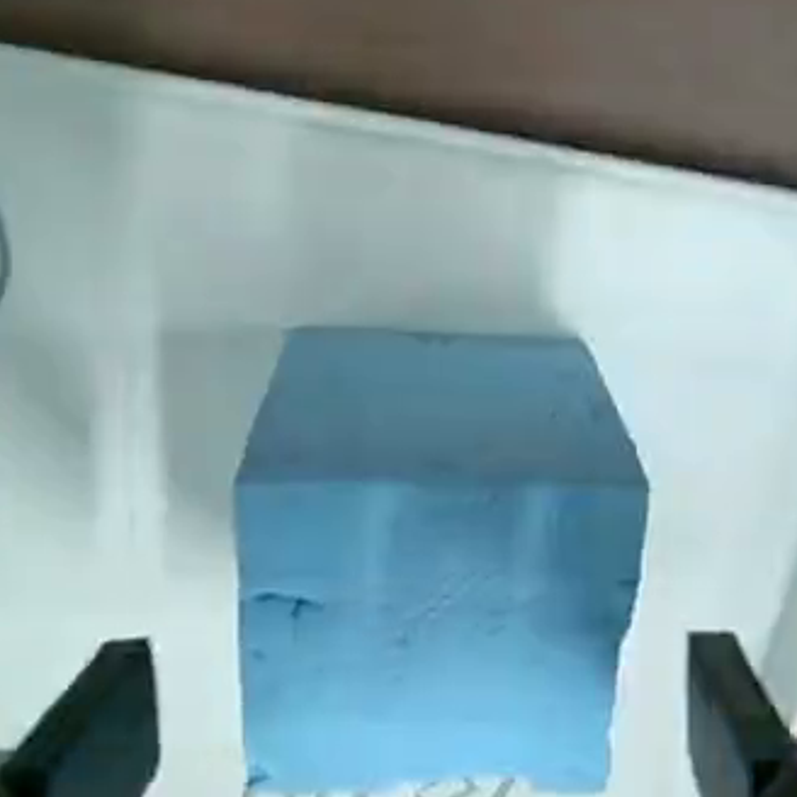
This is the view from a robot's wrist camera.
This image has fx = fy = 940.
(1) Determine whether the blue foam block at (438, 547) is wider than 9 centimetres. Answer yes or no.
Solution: No
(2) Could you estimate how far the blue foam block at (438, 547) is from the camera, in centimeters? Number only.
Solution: 15.8
